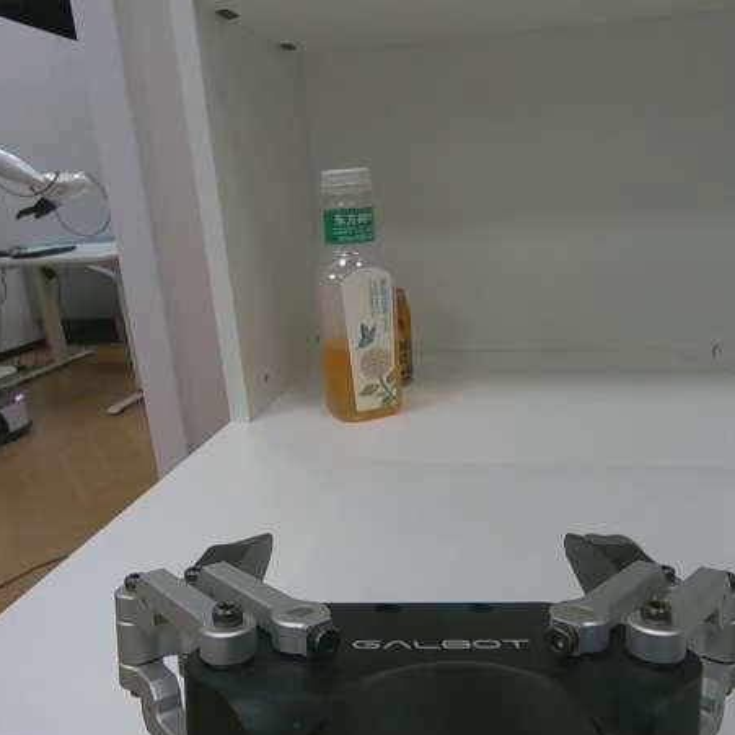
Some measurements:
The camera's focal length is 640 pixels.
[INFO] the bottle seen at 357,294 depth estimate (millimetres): 511
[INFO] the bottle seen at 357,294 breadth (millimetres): 61
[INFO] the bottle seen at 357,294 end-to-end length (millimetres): 200
